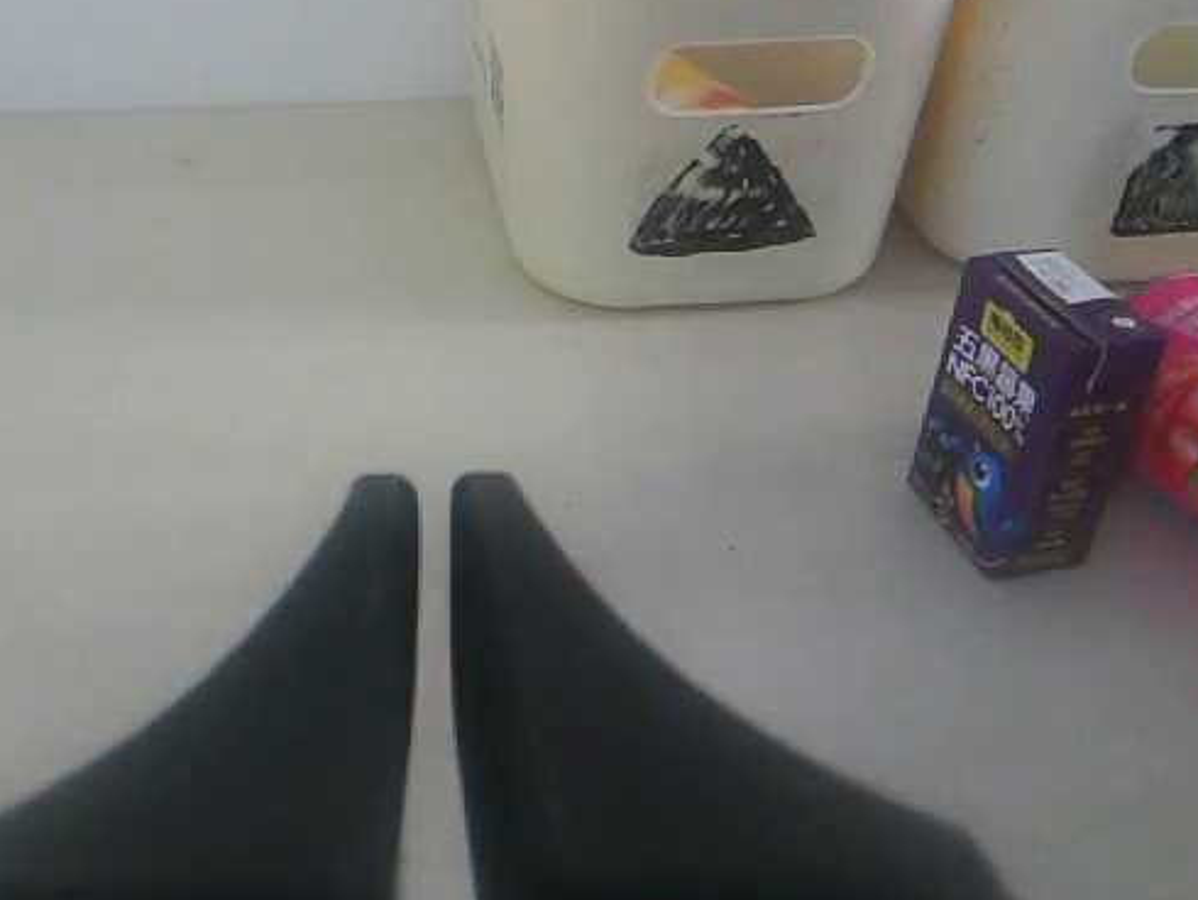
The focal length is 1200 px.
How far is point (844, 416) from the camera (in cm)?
44.3
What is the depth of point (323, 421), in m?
0.443
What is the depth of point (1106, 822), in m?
0.303
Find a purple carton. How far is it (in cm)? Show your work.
Location: (1028, 412)
Endpoints: (992, 575), (1076, 263)
Size in pixels = √((1076 − 992)² + (575 − 263)²) = 323 px
Physical size ≈ 9.8 cm
Depth = focal length × physical size ÷ size in pixels = 1200 × 9.8 ÷ 323 = 36.4 cm
